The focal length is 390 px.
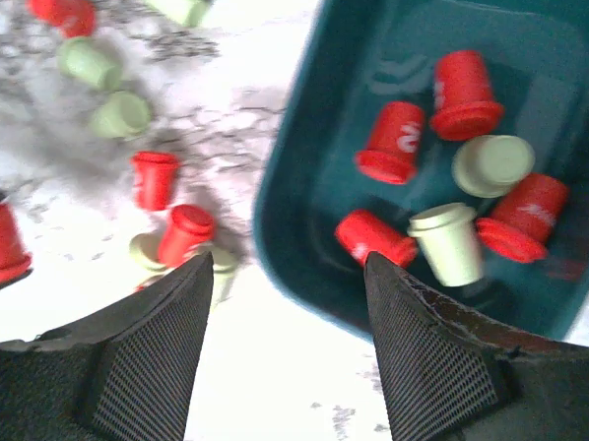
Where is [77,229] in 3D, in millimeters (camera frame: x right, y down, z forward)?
(-198, 9, 350)

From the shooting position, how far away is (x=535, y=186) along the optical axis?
20.3 cm

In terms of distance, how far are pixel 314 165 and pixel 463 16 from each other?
0.427 feet

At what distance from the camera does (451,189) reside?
0.788 ft

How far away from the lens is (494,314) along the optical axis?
228 millimetres

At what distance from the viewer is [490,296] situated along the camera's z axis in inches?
9.16

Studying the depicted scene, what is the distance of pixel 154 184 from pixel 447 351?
262 mm

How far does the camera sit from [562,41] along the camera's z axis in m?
0.218

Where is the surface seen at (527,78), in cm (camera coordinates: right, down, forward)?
(13.7, -8.4, 22.5)

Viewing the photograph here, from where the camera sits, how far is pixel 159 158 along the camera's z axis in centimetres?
28.6

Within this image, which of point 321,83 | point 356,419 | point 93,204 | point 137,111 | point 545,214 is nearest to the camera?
point 545,214

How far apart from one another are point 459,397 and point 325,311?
143mm

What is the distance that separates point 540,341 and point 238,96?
0.267 m

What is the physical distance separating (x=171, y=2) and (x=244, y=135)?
0.111 m

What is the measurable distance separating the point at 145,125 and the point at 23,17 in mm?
193

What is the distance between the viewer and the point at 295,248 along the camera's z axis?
0.820ft

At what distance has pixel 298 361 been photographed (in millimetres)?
282

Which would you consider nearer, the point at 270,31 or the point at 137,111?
the point at 270,31

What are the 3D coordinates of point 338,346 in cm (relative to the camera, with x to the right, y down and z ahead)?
(3.1, 8.8, 27.2)

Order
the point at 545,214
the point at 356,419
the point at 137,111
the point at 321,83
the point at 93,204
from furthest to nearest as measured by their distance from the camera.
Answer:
the point at 93,204 → the point at 137,111 → the point at 356,419 → the point at 321,83 → the point at 545,214

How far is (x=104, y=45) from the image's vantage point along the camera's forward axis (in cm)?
33.5

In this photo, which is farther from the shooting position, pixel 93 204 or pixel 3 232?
pixel 93 204
